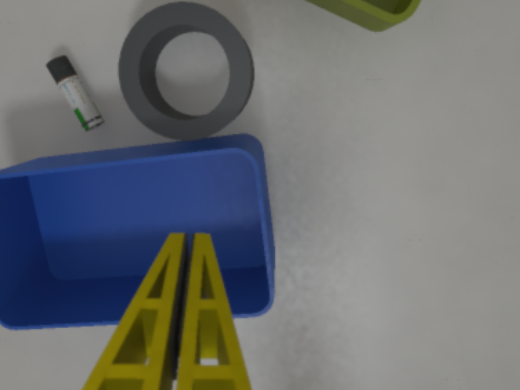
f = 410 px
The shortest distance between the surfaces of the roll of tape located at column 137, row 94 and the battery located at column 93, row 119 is 1.7 inches.
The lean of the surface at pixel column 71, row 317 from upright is 2 deg.
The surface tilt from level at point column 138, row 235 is 0 deg.
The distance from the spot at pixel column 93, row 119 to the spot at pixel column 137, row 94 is 2.6 inches.
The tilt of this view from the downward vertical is 16 deg.
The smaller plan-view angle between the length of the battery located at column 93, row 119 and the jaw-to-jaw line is 61 deg.
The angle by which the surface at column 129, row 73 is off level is 0 deg.
